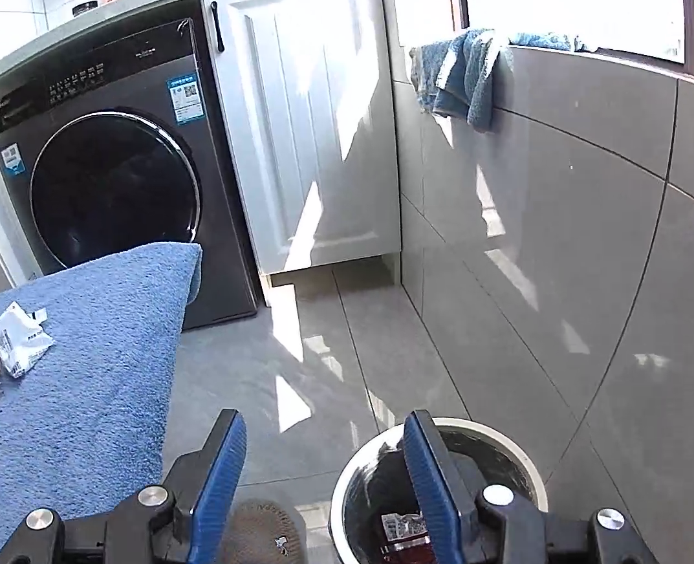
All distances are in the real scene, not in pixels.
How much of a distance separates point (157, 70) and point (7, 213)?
1.921ft

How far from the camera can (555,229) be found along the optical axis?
0.41 m

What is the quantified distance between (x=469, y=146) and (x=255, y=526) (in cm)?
69.8

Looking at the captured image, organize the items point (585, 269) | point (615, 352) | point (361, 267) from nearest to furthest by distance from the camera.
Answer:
point (615, 352) < point (585, 269) < point (361, 267)

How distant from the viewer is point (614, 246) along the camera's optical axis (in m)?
0.32

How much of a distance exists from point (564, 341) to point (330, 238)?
2.455 ft

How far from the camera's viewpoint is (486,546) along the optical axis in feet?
0.20

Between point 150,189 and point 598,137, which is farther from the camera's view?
point 150,189

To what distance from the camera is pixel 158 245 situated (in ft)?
1.65

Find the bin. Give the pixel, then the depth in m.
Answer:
[387, 491], 0.487 m

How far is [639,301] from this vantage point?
0.29 m

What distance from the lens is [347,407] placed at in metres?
0.85

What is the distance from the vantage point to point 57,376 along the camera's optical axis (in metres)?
0.31

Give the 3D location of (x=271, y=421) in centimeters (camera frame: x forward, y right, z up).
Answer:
(82.3, -16.5, -30.4)

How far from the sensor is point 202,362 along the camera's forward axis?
0.99 metres

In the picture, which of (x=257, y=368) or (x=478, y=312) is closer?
(x=478, y=312)

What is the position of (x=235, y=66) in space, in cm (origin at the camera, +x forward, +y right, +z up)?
(79.0, -24.5, 49.9)

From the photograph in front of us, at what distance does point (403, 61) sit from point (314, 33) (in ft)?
0.69
